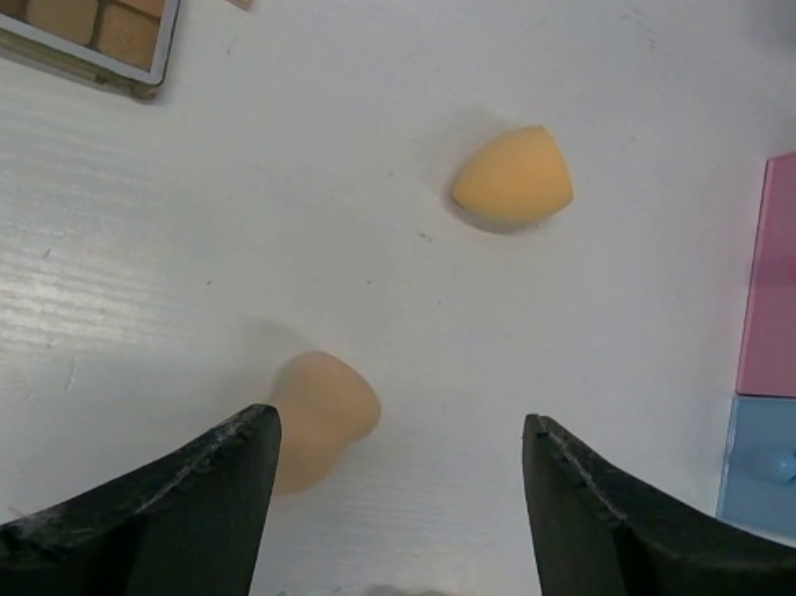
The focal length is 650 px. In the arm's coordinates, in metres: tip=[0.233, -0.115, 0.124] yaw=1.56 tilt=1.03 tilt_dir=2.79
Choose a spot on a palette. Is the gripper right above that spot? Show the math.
Palette: at (92, 15)
Where the gripper would land: (283, 412)
Offset right in the picture ≈ -0.065 m
Offset up in the picture ≈ 0.132 m
Picture right, in the arm's axes = (cos(yaw), sin(yaw)) = (cos(1.56), sin(1.56)) = (0.011, 1.000)
Picture up, in the arm's axes = (-sin(yaw), cos(yaw)) = (-1.000, 0.011)
Move = offset right × picture right + offset up × picture up = -0.065 × (0.011, 1.000) + 0.132 × (-1.000, 0.011) = (-0.133, -0.064) m
Target = tip + move = (0.233, -0.115) + (-0.133, -0.064) = (0.100, -0.179) m
Length of the move = √((-0.133)² + (-0.064)²) = 0.148 m
Lined up (within 0.02 m)? 0.148 ≥ 0.02, so no
